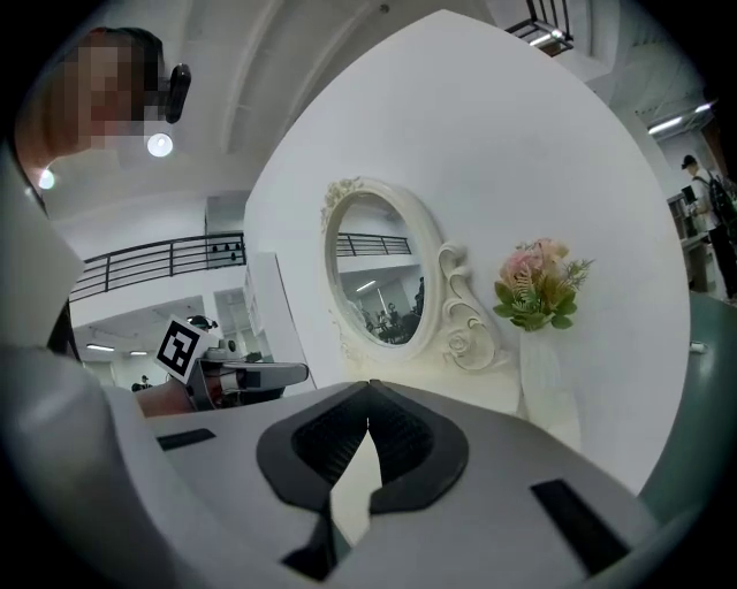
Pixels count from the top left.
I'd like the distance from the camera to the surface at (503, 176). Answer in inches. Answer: I'd say 11 in.
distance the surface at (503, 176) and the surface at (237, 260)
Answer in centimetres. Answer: They're about 428 cm apart.
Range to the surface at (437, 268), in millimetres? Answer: The surface at (437, 268) sits about 399 mm away.
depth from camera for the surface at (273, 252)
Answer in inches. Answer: The surface at (273, 252) sits about 57 in away.
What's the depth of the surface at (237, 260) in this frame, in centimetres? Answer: Maybe 318 cm.
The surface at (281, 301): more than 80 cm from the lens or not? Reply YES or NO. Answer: YES
